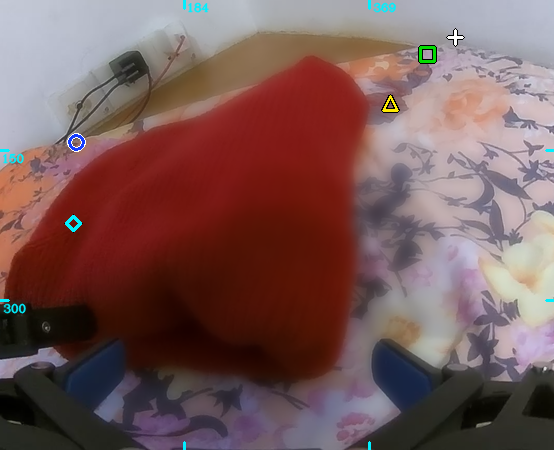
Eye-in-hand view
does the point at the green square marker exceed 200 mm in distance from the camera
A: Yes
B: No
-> A: Yes
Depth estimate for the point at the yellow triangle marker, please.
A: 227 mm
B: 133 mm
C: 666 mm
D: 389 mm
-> D: 389 mm
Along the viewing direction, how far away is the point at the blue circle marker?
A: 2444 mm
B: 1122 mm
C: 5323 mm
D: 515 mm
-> D: 515 mm
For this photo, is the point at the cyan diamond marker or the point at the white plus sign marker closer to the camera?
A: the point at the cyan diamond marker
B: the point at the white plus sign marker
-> A: the point at the cyan diamond marker
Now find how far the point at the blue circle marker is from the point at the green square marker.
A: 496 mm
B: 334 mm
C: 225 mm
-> A: 496 mm
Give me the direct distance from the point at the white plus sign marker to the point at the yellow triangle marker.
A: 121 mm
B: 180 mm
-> B: 180 mm
